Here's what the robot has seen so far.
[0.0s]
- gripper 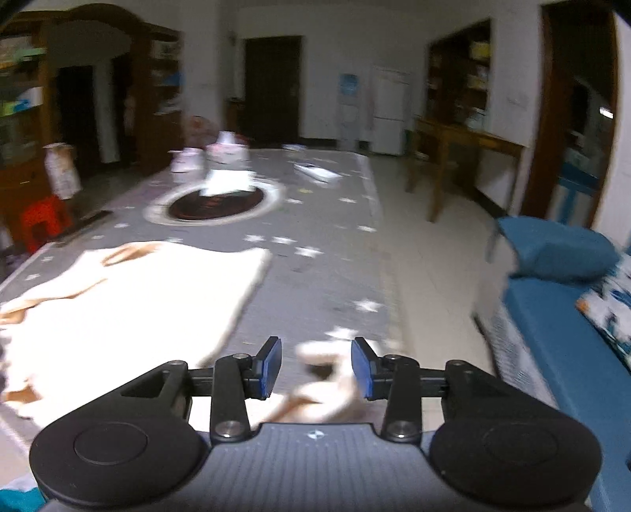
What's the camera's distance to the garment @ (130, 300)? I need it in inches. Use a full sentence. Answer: In this image, the depth of the garment @ (130, 300) is roughly 11.2 inches.
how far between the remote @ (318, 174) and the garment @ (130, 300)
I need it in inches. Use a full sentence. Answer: As the crow flies, the remote @ (318, 174) to the garment @ (130, 300) is 22.3 inches.
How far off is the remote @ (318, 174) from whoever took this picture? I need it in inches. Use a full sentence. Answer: From the viewpoint of this photo, the remote @ (318, 174) is 28.5 inches away.
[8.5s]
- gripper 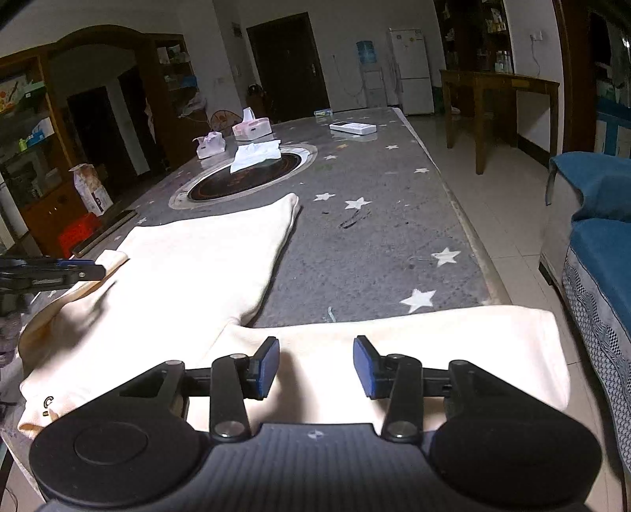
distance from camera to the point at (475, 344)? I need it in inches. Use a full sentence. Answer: Relative to the camera, the point at (475, 344) sits at a depth of 6.0 inches.
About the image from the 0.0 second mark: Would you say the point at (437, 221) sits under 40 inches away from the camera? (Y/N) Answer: N.
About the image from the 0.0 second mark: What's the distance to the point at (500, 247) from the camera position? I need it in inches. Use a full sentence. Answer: Measured from the camera, the point at (500, 247) is 38.5 inches away.
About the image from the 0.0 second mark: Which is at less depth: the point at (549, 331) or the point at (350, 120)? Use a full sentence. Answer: Of the point at (549, 331) and the point at (350, 120), the lower depth value goes to the point at (549, 331).
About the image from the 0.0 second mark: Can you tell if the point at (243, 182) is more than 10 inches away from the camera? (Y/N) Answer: Y.
